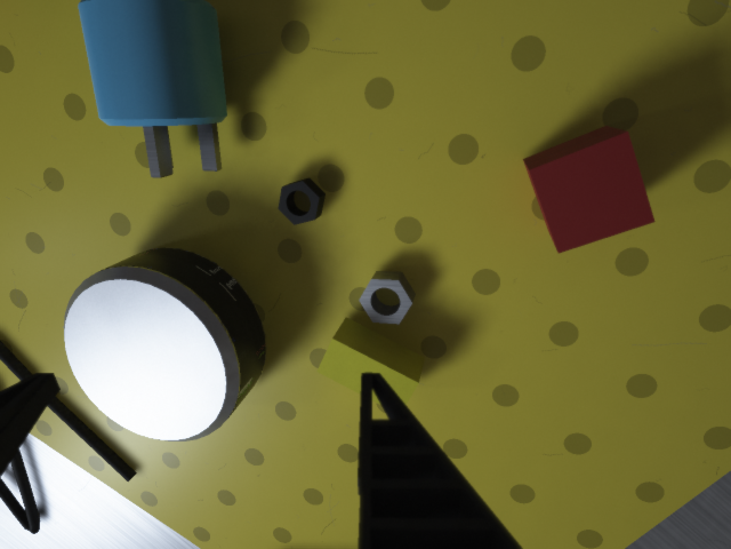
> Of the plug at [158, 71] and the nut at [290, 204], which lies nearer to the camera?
plug
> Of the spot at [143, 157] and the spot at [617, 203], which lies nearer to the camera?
spot at [617, 203]
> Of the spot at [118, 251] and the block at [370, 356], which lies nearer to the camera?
block at [370, 356]
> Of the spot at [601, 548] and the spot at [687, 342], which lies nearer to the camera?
spot at [687, 342]
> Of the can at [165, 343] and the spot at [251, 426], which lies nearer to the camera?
can at [165, 343]
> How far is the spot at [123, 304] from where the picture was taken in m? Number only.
0.198
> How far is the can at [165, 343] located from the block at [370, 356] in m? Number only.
0.085
